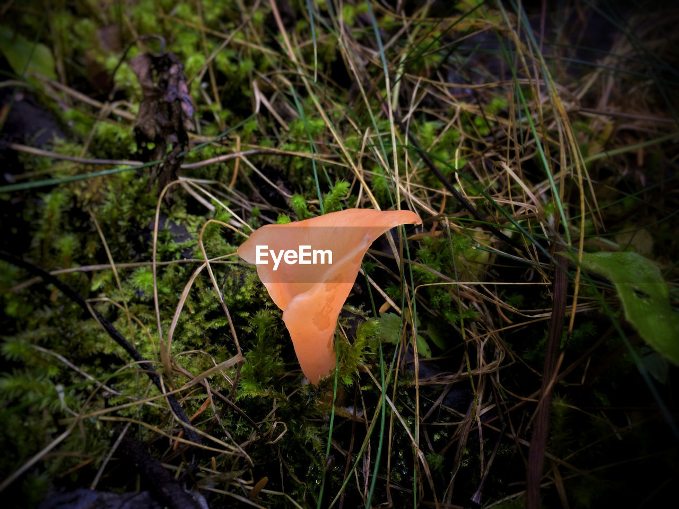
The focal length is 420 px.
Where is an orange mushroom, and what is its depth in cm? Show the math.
Location: (315, 273)
Opposite edges: (299, 365), (341, 211)
Apparent size = sqrt((341 - 299)**2 + (365 - 211)**2) = 160 px
Physical size ~ 4.6 cm
Distance from the camera = focal length * physical size / apparent size = 420 * 4.6 / 160 = 12.1 cm
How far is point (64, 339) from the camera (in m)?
0.150
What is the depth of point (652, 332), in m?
0.112
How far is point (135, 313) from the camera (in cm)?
15.8
